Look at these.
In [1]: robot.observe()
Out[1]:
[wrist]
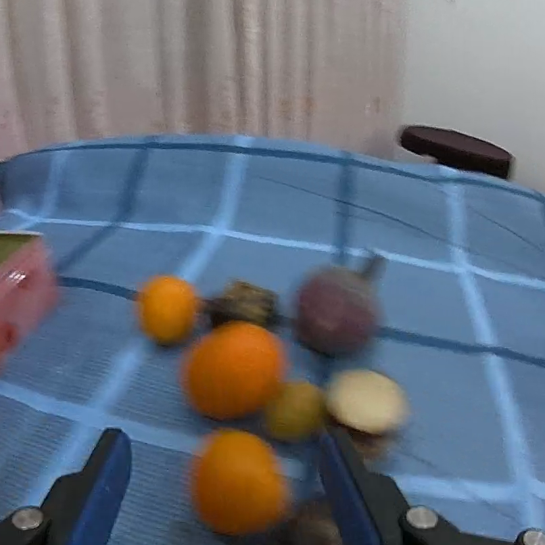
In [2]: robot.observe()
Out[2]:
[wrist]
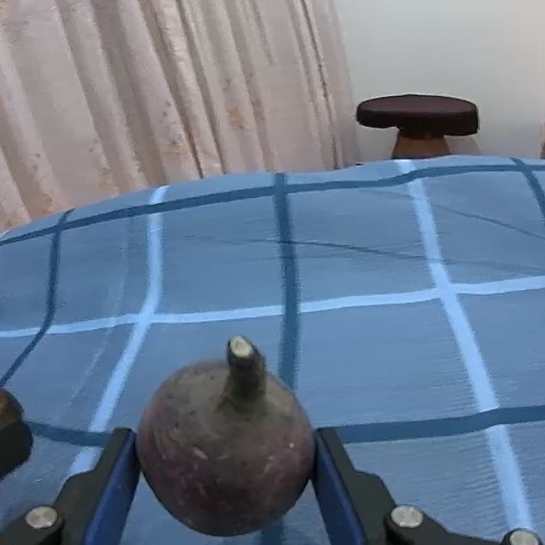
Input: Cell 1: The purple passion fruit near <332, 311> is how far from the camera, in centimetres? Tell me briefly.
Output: The purple passion fruit near <332, 311> sits 20.3 cm from the camera.
